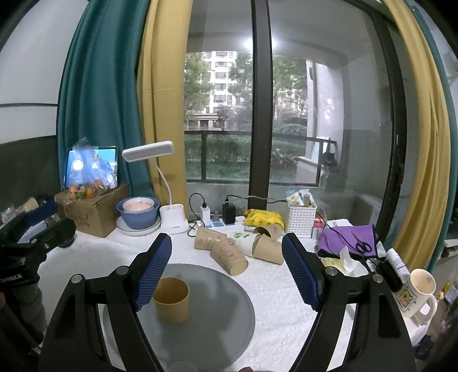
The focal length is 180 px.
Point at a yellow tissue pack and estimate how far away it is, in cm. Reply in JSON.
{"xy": [256, 217], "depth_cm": 60.8}
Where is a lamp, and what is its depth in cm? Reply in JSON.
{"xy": [174, 222], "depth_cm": 62.5}
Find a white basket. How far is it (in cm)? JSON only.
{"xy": [301, 217], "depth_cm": 55.4}
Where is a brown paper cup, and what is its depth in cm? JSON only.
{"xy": [171, 296], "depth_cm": 29.0}
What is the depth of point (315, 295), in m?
0.06
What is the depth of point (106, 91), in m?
0.52
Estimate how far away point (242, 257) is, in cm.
41.1
